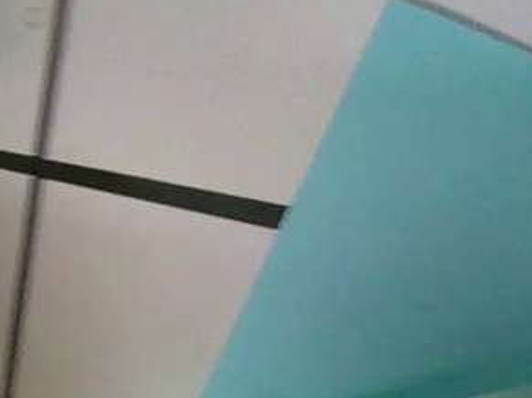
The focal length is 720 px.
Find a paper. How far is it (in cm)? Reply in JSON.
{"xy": [507, 221], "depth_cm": 9.2}
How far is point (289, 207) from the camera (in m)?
0.111
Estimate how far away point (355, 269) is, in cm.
10.5
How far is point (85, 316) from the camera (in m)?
0.139
